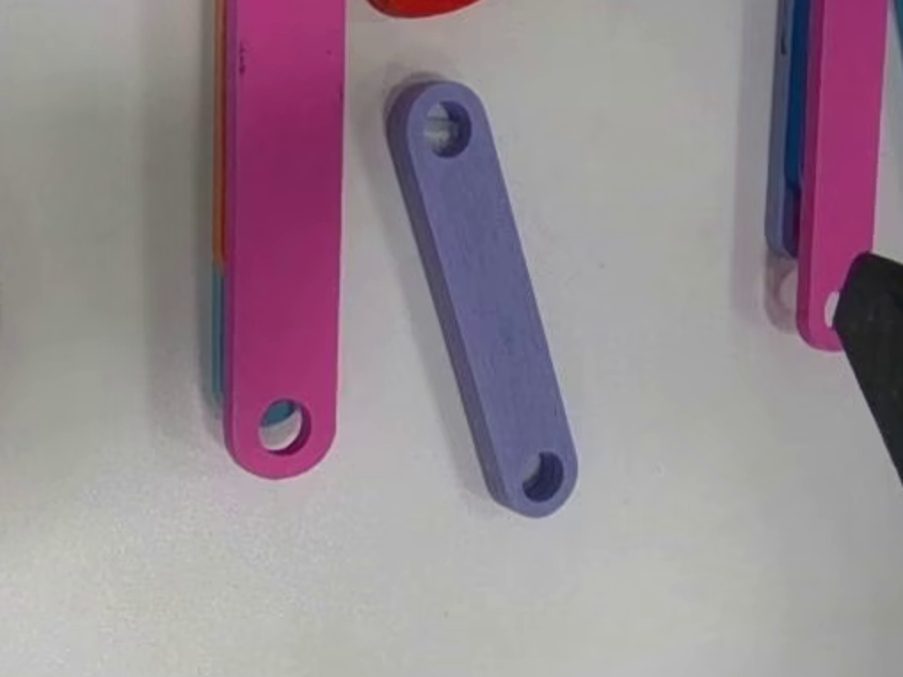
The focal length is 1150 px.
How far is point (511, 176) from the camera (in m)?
0.221
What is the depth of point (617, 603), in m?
0.248
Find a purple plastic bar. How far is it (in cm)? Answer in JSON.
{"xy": [447, 159], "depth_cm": 20.6}
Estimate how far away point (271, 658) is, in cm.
21.2
